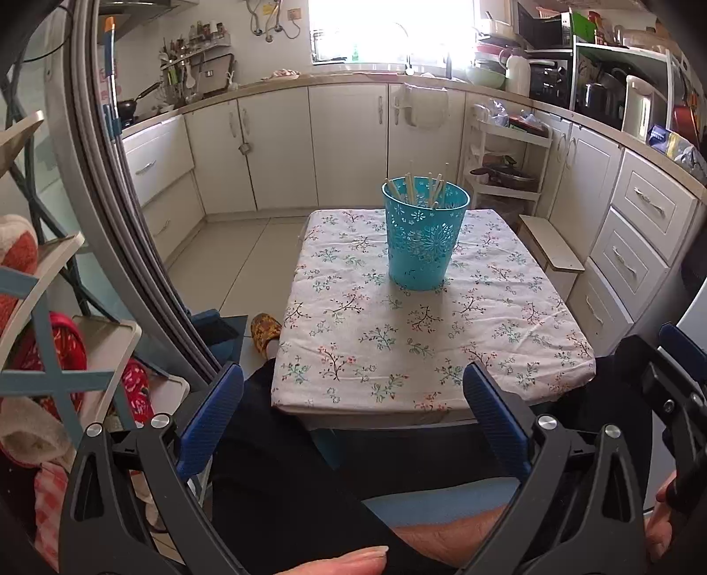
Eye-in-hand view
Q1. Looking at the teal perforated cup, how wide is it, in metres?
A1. 0.118 metres wide.

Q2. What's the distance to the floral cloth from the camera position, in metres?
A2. I'd say 0.383 metres.

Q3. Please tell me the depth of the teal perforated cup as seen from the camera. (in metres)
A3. About 0.372 metres from the camera.

